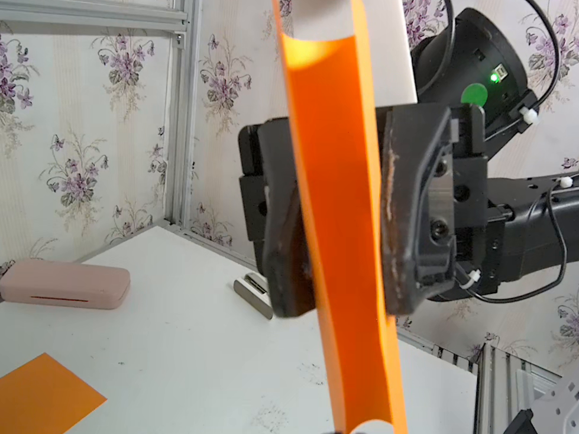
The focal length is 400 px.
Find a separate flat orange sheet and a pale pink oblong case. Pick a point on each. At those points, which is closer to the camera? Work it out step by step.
Separate flat orange sheet: pixel (19, 414), depth ≈ 46.3 cm
Pale pink oblong case: pixel (64, 292), depth ≈ 60.4 cm
Compare the depths: 46.3 < 60.4
Closer: separate flat orange sheet
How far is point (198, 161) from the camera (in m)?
0.894
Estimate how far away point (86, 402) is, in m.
0.493
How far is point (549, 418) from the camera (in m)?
0.446
